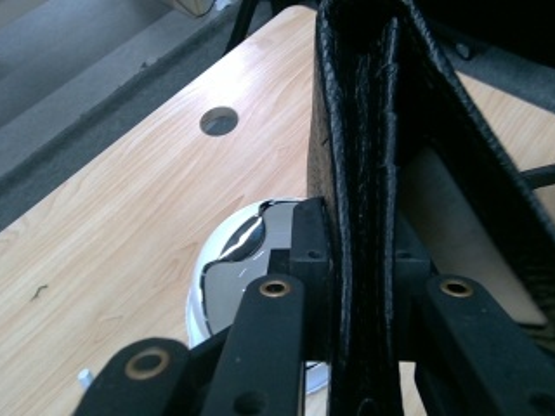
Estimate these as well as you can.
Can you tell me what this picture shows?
A black gripper holds a dark, textured, leather-like item above a light wood-grain table, with a shiny round silvery object underneath.

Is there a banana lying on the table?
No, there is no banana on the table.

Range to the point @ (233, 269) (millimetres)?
263

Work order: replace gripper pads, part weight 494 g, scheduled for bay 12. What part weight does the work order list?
The work order lists a part weight of 494 g.

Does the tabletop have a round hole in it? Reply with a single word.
Yes

